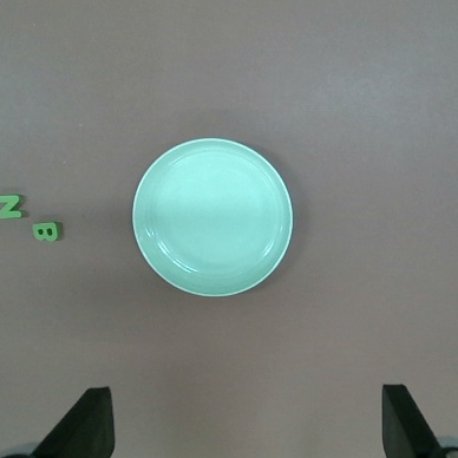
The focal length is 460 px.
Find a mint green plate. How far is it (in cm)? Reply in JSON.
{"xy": [213, 214], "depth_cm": 58.6}
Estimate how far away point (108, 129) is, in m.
0.57
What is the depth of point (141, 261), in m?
0.60
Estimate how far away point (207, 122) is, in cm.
56.9
